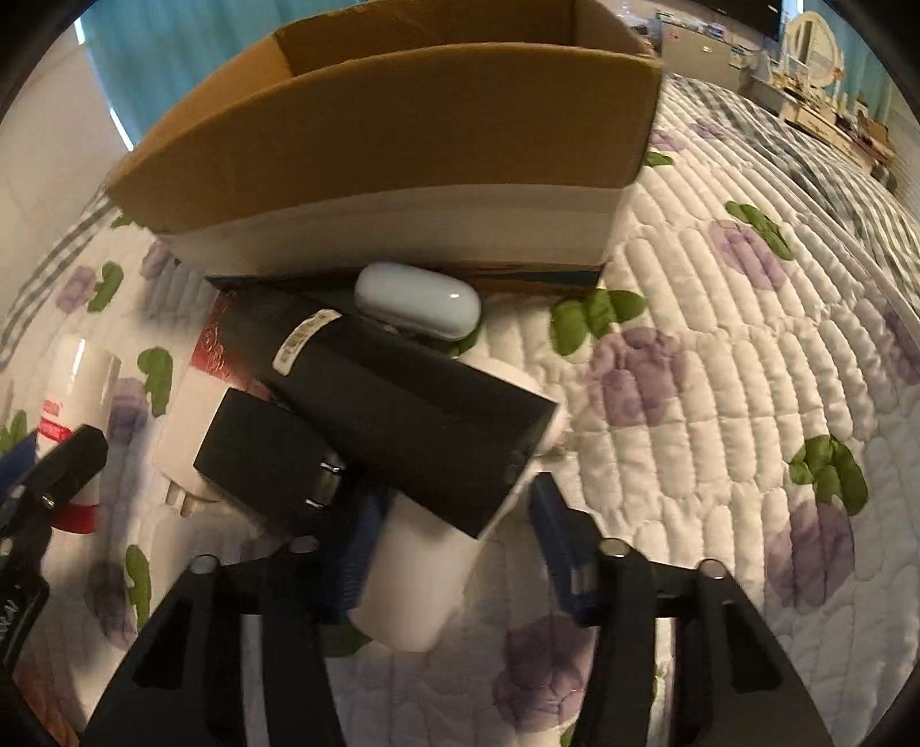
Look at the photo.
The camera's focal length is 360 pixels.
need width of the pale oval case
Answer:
0.9 inches
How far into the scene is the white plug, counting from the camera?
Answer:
4.6 inches
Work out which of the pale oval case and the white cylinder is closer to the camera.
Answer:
the white cylinder
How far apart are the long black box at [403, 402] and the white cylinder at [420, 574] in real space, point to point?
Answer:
1.9 inches
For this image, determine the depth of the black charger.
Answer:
4.0 inches
